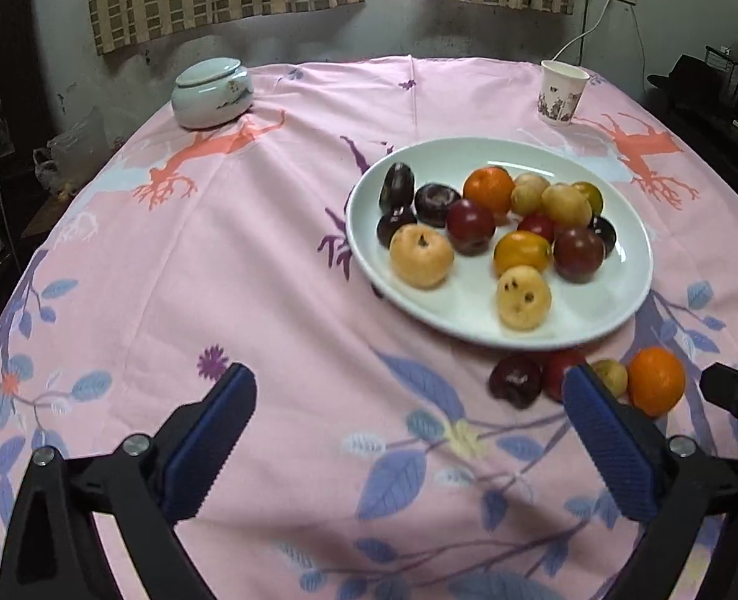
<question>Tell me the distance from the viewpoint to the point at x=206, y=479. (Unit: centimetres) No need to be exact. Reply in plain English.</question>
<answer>The distance between the lens and the point at x=206, y=479 is 8 centimetres.</answer>
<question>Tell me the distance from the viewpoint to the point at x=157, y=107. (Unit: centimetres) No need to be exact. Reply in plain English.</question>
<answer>The distance between the lens and the point at x=157, y=107 is 108 centimetres.</answer>
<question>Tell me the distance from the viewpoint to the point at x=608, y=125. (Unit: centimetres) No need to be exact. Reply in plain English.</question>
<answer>The distance between the lens and the point at x=608, y=125 is 44 centimetres.</answer>
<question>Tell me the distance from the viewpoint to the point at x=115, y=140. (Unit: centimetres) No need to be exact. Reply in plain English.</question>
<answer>The distance between the lens and the point at x=115, y=140 is 114 centimetres.</answer>
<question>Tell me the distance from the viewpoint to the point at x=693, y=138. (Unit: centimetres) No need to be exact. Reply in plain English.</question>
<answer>The distance between the lens and the point at x=693, y=138 is 78 centimetres.</answer>
